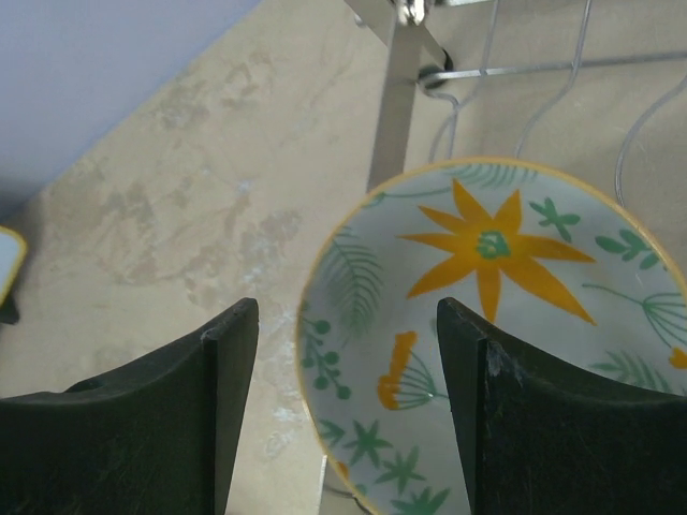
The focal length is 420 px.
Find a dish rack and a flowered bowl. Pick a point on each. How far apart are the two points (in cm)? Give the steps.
Dish rack: at (394, 29), depth ≈ 17.8 cm
Flowered bowl: at (509, 236), depth ≈ 14.5 cm
Offset across the image ≈ 9.7 cm
Depth offset = 17.8 - 14.5 = 3.3 cm
Total distance = √(offset across the image² + depth offset²) = √(9.7² + 3.3²) = 10.2 cm
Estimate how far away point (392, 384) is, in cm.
16.9
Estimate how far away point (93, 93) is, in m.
0.387
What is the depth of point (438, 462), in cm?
15.1
